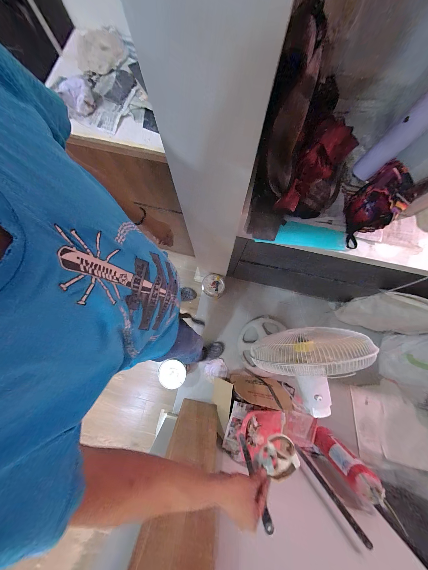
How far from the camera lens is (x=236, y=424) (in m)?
1.089

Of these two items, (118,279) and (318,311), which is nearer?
(118,279)

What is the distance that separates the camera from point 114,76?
610mm

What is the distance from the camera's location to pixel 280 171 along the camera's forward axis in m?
0.483

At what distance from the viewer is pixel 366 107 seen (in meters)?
0.656

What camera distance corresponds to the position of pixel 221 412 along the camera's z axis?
1208mm

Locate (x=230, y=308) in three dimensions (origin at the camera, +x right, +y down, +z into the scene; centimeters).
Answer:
(12.6, 18.2, 141.8)

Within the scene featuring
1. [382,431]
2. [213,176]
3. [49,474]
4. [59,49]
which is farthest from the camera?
[382,431]

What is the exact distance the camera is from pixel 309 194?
0.572 metres

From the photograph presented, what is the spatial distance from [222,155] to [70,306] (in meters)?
0.351

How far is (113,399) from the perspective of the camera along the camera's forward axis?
4.235ft

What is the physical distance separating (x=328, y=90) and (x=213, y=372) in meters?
1.476

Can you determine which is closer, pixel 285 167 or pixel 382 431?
pixel 285 167

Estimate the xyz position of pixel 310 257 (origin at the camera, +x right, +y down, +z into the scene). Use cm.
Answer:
(44.2, -12.7, 84.0)

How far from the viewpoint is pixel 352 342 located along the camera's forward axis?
0.578 m

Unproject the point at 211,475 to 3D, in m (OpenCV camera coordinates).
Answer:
(-0.005, 0.379, 0.361)

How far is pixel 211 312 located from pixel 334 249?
0.977 meters

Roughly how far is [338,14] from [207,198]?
36.3 centimetres

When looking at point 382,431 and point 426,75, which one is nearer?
point 426,75

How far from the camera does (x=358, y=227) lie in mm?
597

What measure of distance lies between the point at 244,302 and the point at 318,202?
91.9 centimetres

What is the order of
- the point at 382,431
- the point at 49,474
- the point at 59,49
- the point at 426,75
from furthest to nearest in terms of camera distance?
the point at 382,431 → the point at 59,49 → the point at 426,75 → the point at 49,474

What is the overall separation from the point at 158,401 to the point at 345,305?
4.680 feet
